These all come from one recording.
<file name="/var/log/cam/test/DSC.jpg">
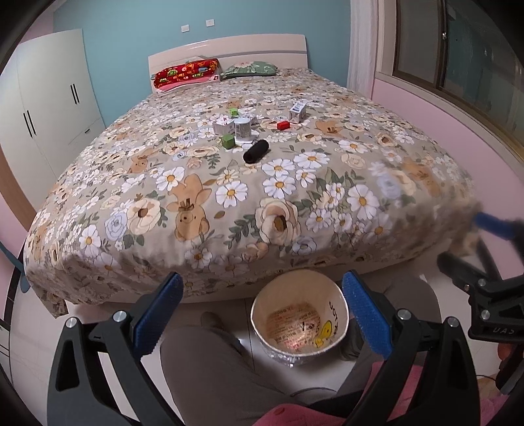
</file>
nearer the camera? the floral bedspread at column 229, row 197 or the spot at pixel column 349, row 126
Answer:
The floral bedspread at column 229, row 197.
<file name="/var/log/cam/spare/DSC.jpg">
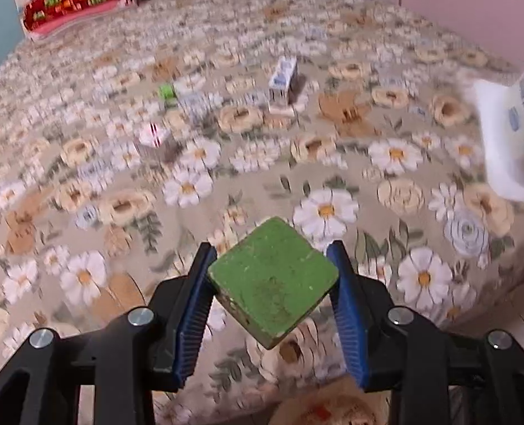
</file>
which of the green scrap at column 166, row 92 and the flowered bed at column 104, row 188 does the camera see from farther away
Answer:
The green scrap.
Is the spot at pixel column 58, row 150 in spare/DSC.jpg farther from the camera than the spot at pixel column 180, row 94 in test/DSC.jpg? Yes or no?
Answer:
No.
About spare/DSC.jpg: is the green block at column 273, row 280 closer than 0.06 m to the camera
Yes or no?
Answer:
No.
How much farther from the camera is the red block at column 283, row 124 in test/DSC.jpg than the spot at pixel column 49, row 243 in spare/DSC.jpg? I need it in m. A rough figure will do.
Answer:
0.14 m.
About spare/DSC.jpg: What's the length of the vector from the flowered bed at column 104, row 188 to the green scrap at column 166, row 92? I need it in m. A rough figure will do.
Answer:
0.28 m.
